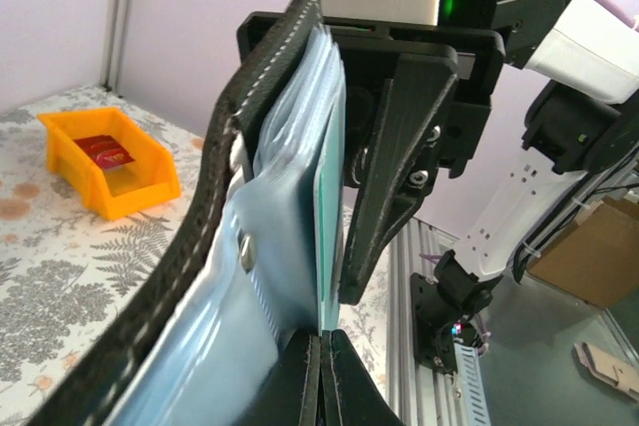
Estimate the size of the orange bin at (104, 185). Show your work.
Real span ≈ 16.8 cm
Opposite edges: (52, 171), (167, 151)
Span in pixels = sqrt((167 - 52)^2 + (171 - 151)^2) = 117 px
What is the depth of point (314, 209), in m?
0.082
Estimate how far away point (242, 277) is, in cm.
7.4
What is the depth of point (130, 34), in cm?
79.5
